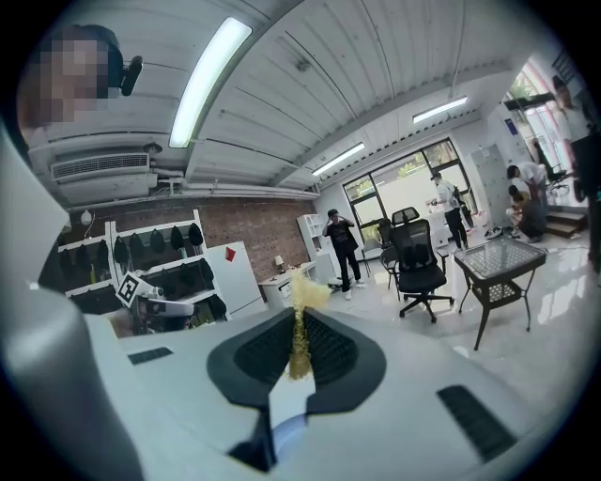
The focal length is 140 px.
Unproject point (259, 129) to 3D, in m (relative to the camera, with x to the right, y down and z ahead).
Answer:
(-0.550, -1.535, 1.677)

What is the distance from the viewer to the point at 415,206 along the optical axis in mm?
3184

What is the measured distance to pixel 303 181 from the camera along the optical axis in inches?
157.47

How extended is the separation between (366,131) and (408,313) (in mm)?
3269

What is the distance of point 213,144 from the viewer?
1605mm

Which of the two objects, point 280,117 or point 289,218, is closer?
point 280,117

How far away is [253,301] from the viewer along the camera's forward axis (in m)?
1.81

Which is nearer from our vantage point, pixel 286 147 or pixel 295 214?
pixel 286 147

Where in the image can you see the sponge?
[303,302]

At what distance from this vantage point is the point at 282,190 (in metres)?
3.19

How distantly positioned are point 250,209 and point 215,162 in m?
1.18

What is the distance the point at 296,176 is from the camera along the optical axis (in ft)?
11.44

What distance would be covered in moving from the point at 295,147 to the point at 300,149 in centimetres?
14.1

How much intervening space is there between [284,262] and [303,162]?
2202 mm

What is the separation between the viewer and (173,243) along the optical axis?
121.2 cm

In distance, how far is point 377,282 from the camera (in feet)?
8.20

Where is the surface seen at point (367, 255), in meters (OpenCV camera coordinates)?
(1.664, 0.420, 3.196)
